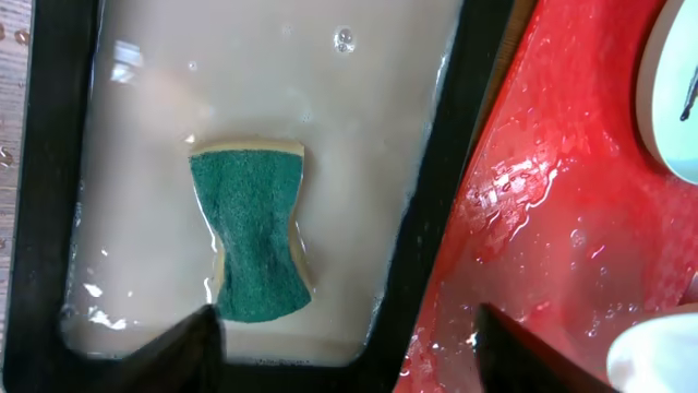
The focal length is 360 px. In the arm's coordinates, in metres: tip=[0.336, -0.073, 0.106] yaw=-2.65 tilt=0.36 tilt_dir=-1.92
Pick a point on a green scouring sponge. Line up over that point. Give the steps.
Green scouring sponge: at (253, 234)
Where the gripper would land: (295, 214)
Error right in the picture ≈ -0.024 m
Error up in the picture ≈ -0.002 m
Picture right, in the arm's axes = (cos(yaw), sin(yaw)) = (cos(-2.65), sin(-2.65)) = (-0.882, -0.472)
Picture up, in the arm's axes = (-sin(yaw), cos(yaw)) = (0.472, -0.882)
Move = error right × picture right + error up × picture up = -0.024 × (-0.882, -0.472) + (-0.002) × (0.472, -0.882) = (0.020, 0.013) m
Target = tip + move = (0.336, -0.073) + (0.020, 0.013) = (0.356, -0.060) m
Distance to move = √(0.020² + 0.013²) = 0.024 m
Lined up to begin with (within 0.02 m)? 0.024 ≥ 0.02, so no
